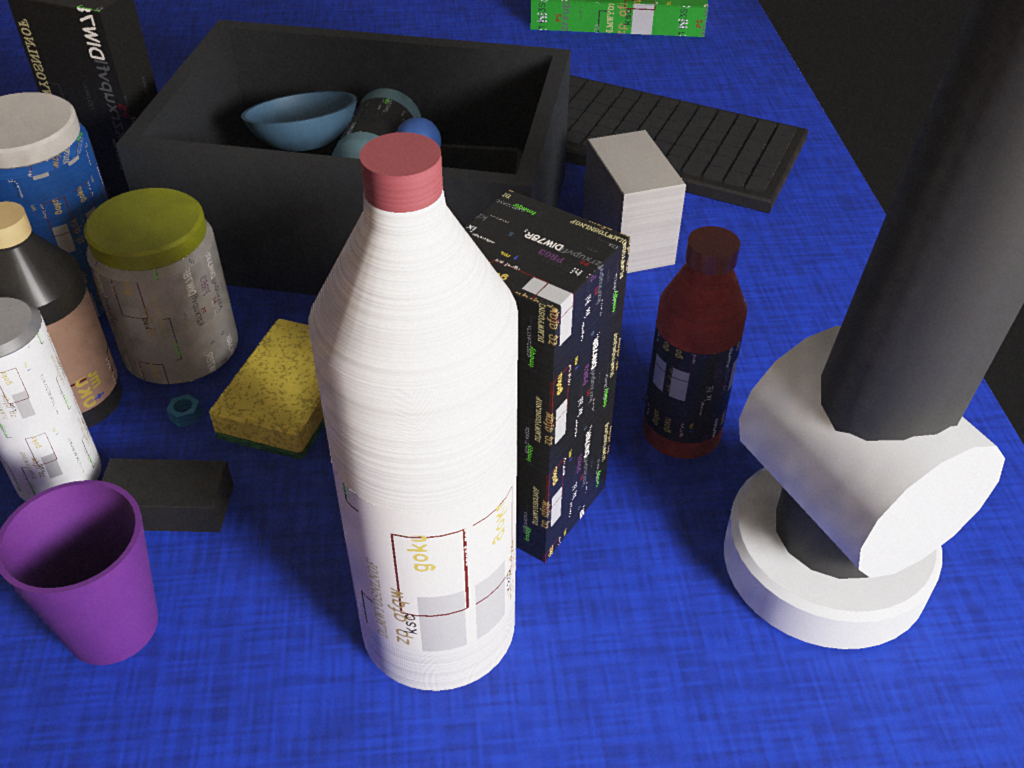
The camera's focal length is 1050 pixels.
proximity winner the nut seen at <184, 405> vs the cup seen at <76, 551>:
The cup
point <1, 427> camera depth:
23.9 in
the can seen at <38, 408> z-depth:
23.9 in
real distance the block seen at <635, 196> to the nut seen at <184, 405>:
14.1 in
